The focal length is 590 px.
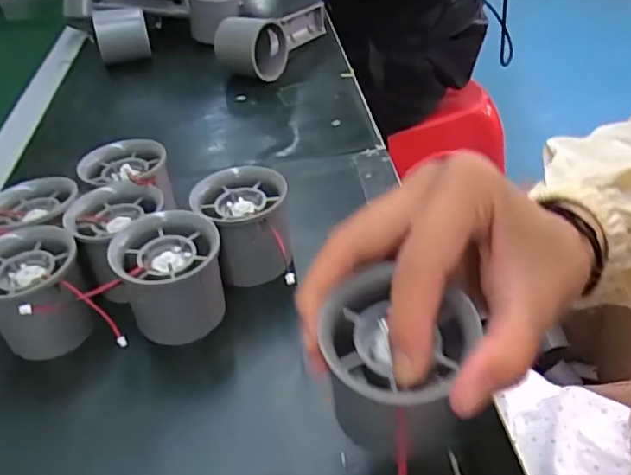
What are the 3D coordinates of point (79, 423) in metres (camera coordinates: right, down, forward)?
(-0.117, 0.092, 0.298)

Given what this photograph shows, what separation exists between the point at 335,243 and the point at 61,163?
35.3 centimetres

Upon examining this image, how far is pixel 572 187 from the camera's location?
283 mm

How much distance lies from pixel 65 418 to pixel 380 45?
2.642 feet

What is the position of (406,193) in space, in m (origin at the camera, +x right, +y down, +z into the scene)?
(0.035, -0.017, 0.231)

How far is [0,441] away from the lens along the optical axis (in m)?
0.293

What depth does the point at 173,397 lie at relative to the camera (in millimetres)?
304

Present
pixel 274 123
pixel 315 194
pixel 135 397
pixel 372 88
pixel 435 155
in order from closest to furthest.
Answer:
pixel 135 397 → pixel 315 194 → pixel 274 123 → pixel 372 88 → pixel 435 155

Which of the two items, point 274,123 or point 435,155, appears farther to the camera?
point 435,155

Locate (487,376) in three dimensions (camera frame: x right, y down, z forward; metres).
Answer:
(0.056, 0.045, 0.192)

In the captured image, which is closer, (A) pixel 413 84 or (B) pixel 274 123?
(B) pixel 274 123

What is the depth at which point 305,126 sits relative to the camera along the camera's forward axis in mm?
518

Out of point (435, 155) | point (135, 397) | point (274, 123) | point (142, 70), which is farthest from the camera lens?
point (435, 155)

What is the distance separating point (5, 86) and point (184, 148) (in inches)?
26.05

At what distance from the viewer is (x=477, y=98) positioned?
1115mm

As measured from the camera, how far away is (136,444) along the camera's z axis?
28.1cm

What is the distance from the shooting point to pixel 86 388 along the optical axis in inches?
12.35

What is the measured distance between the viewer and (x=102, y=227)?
0.354m

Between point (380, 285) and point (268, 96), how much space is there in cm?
38.5

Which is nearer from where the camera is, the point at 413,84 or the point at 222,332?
the point at 222,332

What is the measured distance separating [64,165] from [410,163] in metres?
0.735

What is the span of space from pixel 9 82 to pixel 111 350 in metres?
0.840

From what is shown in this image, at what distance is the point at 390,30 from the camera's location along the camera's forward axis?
95.4 cm
